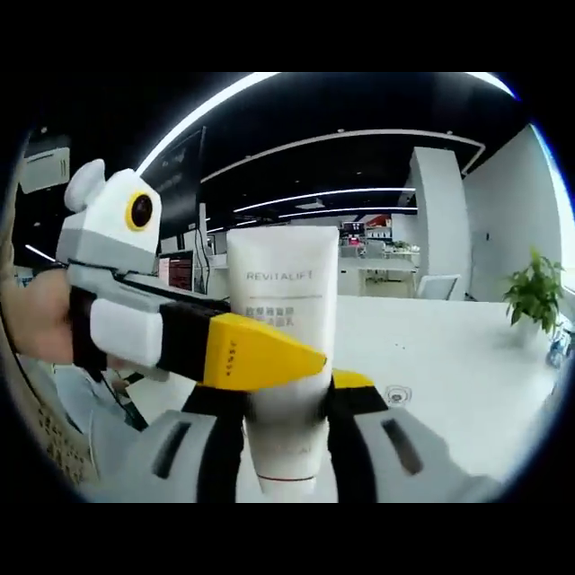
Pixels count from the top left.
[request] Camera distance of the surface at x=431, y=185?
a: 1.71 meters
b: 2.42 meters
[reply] a
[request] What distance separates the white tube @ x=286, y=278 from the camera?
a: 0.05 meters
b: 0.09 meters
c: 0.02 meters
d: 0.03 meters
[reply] b
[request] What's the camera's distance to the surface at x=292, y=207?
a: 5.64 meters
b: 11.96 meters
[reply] a
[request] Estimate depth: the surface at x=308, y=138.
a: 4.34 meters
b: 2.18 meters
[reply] b
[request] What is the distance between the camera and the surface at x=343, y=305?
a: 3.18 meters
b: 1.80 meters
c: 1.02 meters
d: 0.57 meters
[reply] c
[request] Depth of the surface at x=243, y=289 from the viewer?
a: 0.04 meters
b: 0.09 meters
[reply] b
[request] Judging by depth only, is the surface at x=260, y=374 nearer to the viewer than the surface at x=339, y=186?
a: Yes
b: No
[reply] a
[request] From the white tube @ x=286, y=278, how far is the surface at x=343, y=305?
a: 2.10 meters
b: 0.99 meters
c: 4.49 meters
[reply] b
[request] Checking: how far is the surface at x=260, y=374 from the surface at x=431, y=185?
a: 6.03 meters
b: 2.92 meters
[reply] b
